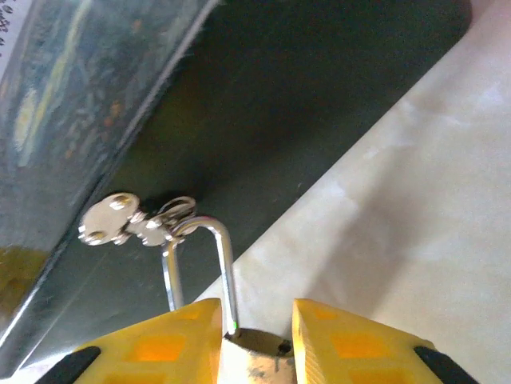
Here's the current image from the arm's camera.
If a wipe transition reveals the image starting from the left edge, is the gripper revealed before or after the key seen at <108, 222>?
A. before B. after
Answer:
B
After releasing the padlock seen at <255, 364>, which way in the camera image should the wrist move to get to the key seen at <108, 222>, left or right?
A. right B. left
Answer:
B
